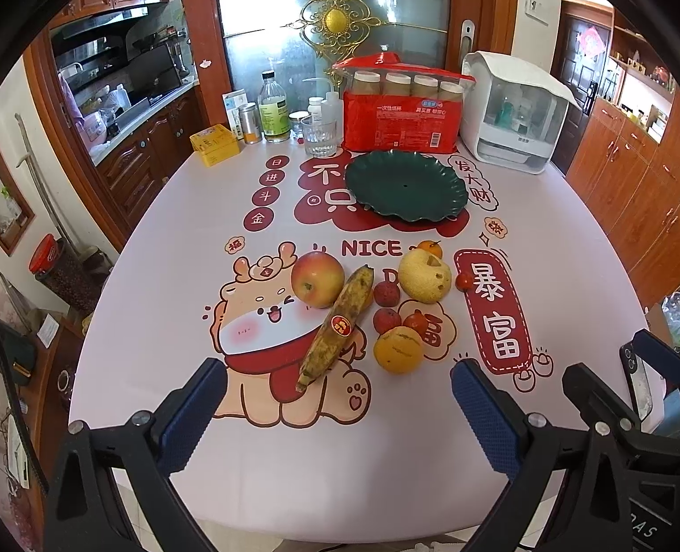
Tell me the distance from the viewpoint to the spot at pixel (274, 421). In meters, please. About 0.266 meters
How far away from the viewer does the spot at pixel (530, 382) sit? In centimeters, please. About 27.8 centimeters
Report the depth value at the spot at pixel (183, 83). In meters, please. About 1.486 meters
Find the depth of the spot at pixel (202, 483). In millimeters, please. About 215 millimeters
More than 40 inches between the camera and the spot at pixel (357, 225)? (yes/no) No
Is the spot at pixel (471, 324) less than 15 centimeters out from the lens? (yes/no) No
